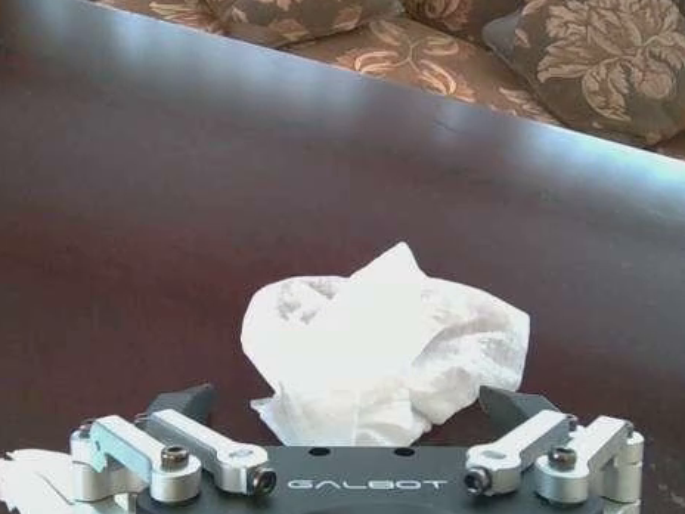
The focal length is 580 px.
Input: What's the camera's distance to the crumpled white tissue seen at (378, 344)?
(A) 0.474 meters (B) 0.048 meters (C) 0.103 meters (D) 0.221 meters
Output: D
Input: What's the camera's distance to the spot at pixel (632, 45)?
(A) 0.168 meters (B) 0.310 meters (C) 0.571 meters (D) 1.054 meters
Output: D
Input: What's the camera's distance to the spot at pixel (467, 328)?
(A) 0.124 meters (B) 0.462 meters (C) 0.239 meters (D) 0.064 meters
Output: C
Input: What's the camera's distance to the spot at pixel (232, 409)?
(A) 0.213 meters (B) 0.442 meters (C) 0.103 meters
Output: A
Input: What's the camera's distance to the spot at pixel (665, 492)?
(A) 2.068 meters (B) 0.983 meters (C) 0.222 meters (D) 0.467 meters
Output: C
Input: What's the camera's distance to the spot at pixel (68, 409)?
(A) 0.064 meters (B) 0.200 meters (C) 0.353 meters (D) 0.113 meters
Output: B
